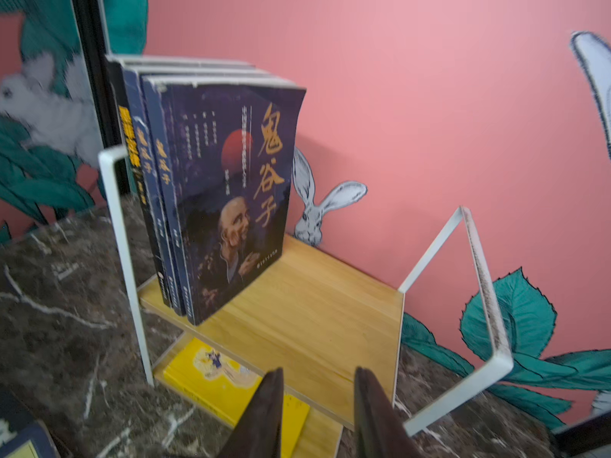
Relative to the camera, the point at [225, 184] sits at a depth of 0.233 m.
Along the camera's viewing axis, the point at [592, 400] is 0.458 m out.
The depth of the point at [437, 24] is 0.347 m.
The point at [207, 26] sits 0.472 m from the camera.
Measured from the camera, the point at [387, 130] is 0.426 m away.
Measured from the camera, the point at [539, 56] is 0.320 m away.
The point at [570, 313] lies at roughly 0.418 m from the camera.
